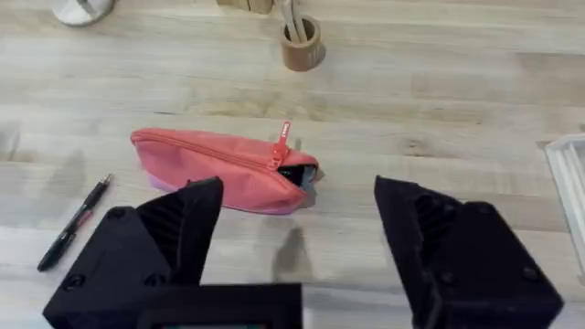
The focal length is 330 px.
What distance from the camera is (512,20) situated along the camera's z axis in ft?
1.74

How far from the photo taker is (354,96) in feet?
1.63

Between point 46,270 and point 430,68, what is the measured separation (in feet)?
1.95

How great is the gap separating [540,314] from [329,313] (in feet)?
1.10

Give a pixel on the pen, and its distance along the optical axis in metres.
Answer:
[76, 224], 0.443 metres

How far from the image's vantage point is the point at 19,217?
0.46 meters

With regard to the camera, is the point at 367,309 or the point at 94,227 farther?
the point at 94,227

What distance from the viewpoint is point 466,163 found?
454 mm

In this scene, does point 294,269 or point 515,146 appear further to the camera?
point 515,146

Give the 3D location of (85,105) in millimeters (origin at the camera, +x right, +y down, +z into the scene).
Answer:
(-322, -82, 510)

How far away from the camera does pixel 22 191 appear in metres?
0.47

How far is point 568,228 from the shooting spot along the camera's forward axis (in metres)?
0.42

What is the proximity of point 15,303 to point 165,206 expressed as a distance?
16.86 inches

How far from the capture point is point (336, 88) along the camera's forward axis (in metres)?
0.50

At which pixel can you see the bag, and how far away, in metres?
[220,169], 0.387 metres

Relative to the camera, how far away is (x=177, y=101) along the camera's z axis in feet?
1.66

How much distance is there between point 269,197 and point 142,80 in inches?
11.85

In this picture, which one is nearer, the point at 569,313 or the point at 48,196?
the point at 569,313

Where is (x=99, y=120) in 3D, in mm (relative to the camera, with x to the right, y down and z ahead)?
(-295, -59, 501)
